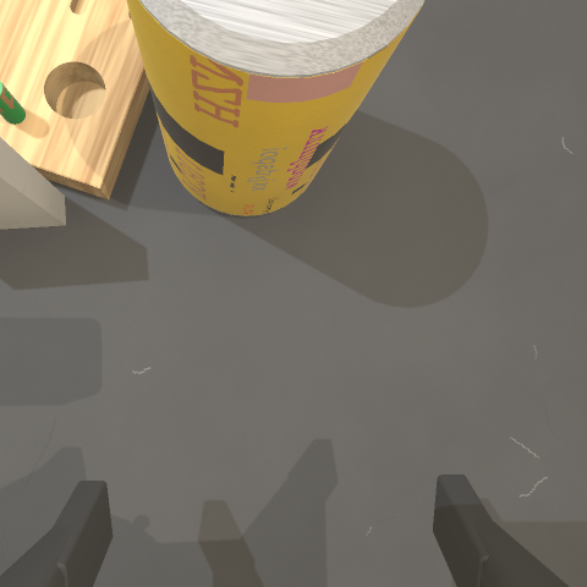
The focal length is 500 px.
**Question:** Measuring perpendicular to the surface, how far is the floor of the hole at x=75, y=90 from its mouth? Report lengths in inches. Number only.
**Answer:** 0.6

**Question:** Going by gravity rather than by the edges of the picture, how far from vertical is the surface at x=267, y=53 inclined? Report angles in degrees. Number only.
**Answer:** 45

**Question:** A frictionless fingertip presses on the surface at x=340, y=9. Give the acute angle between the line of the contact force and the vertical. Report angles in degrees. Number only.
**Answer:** 0

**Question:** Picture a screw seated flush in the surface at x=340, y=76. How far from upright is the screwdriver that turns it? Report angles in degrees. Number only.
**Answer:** 89

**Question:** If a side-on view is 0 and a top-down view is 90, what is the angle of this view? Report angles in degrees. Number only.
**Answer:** 80

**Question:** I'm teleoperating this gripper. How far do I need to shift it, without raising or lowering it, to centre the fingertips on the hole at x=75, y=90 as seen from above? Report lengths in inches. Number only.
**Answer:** 6.2

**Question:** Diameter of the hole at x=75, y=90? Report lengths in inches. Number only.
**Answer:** 0.9

